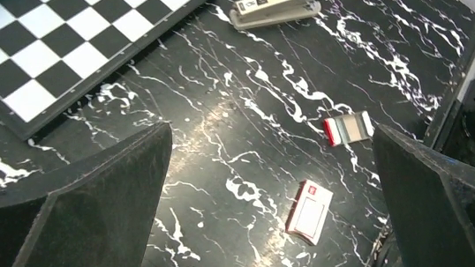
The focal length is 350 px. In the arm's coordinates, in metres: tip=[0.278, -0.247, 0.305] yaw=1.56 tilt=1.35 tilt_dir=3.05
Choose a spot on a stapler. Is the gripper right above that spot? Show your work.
Stapler: at (293, 3)
Going straight down, the gripper lands at: (196, 211)
Offset right in the image ≈ 0.106 m
Offset up in the image ≈ 0.291 m
Image right, in the arm's axes = (cos(yaw), sin(yaw)) = (cos(1.56), sin(1.56)) = (0.011, 1.000)
Image up, in the arm's axes = (-sin(yaw), cos(yaw)) = (-1.000, 0.011)
Move = offset right × image right + offset up × image up = 0.106 × (0.011, 1.000) + 0.291 × (-1.000, 0.011) = (-0.290, 0.109) m
New position = tip + move = (0.278, -0.247) + (-0.290, 0.109) = (-0.012, -0.138) m
Distance to move = √((-0.290)² + 0.109²) = 0.310 m
Lined up (within 0.02 m)? 0.310 ≥ 0.02, so no
